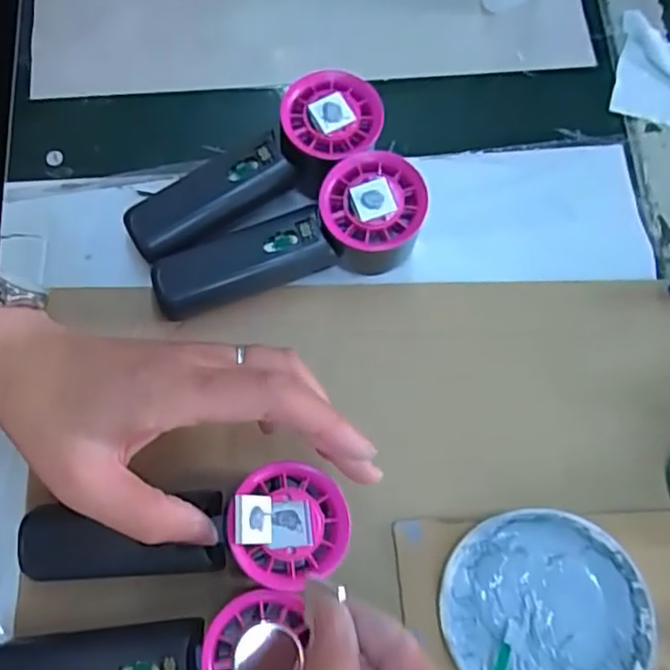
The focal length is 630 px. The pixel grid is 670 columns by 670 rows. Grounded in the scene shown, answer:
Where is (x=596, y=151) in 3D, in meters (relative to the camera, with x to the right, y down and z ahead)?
(0.165, -0.119, 0.427)

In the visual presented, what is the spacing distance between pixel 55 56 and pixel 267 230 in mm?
209

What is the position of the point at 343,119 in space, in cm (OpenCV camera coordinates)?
(0.3, -12.1, 35.6)

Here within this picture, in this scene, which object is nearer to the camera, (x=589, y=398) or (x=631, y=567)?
(x=631, y=567)

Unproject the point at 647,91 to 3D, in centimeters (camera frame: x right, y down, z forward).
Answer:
(20.3, -16.1, 44.1)

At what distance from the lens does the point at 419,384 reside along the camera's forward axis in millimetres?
378

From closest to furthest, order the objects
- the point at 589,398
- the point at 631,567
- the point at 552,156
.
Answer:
the point at 631,567, the point at 589,398, the point at 552,156

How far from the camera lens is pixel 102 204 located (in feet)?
1.255

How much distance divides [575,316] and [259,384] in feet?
0.716

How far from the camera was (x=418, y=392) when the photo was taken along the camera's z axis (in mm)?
378

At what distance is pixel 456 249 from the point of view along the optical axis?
0.395 m

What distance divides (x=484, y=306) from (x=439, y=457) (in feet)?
0.303

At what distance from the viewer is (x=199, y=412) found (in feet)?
0.824

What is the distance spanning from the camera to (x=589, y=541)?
0.348 metres

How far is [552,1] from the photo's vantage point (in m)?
0.451

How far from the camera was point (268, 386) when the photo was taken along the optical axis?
256 mm

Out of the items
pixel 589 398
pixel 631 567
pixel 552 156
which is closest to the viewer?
pixel 631 567

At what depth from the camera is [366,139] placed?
14.13 inches

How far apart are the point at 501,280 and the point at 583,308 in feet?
0.160

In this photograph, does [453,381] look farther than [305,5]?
No

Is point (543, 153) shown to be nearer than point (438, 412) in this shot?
No

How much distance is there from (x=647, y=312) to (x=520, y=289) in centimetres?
7.4

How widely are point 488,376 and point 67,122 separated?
0.313 m
